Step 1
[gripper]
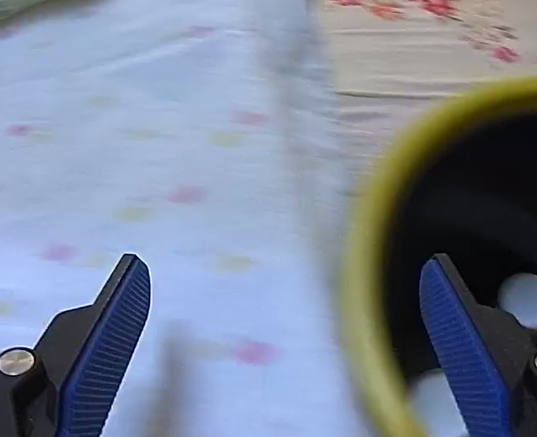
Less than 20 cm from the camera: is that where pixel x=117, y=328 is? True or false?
True.
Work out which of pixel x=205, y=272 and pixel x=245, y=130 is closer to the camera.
Pixel x=205, y=272.
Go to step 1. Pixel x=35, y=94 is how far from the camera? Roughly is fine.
21 cm.
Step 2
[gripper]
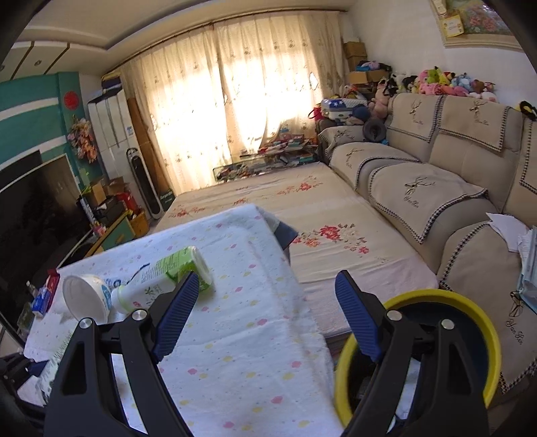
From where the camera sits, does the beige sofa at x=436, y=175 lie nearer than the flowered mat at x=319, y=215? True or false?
True.
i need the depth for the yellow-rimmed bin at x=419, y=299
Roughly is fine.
21 cm.
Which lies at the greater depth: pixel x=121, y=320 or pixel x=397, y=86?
Pixel x=397, y=86.
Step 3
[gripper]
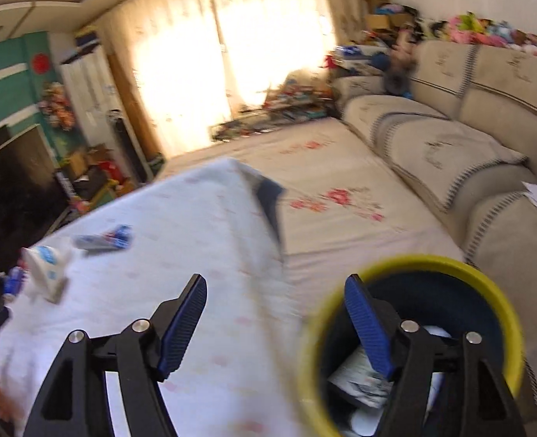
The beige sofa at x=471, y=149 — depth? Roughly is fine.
67 cm.
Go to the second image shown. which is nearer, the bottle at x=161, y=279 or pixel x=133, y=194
The bottle at x=161, y=279.
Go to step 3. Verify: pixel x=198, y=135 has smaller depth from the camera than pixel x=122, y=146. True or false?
False.
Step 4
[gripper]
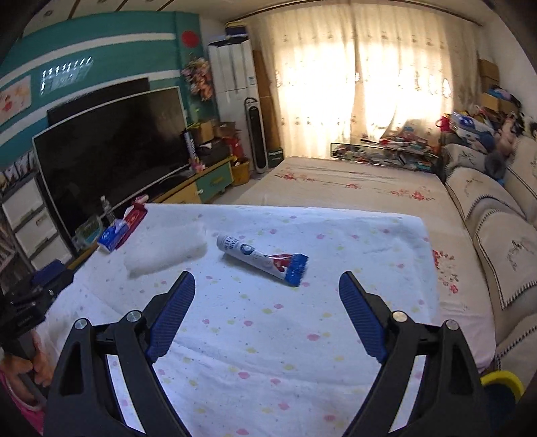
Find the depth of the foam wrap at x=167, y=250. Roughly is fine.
31 cm.
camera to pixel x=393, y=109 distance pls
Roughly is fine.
185 cm.
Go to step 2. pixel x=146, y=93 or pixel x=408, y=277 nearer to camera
Pixel x=408, y=277.
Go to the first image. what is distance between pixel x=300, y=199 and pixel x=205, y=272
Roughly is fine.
4 cm.
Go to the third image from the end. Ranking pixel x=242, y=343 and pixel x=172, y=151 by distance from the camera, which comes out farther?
Pixel x=172, y=151.
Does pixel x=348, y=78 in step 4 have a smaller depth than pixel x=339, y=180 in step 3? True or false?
False.
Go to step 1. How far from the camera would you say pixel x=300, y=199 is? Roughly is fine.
17 cm.
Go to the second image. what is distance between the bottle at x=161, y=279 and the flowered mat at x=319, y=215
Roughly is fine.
122 cm.
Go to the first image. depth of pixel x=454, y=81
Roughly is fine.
89 cm.
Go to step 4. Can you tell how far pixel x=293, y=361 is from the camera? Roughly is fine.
16 cm.
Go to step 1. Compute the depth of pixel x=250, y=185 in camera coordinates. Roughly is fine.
17 cm.
